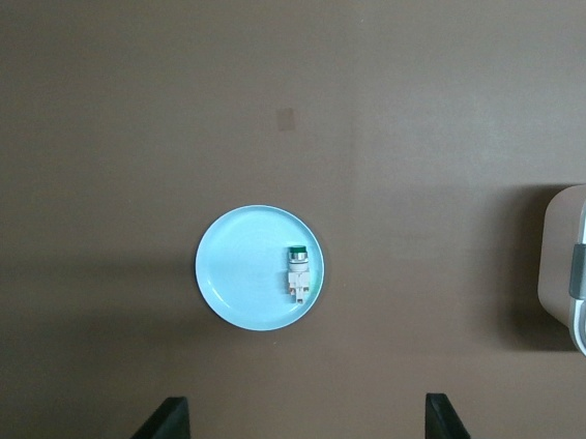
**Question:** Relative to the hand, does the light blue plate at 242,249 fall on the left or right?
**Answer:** Easy: left.

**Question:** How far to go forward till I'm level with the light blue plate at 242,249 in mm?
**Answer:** 427 mm ahead.

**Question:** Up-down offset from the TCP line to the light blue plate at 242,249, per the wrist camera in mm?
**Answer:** Offset is 31 mm up.

